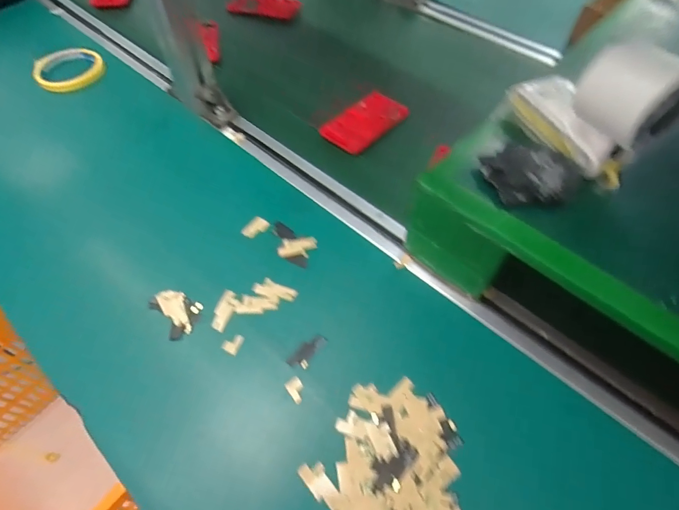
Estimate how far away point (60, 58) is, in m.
0.589
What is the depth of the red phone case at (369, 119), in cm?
52.9
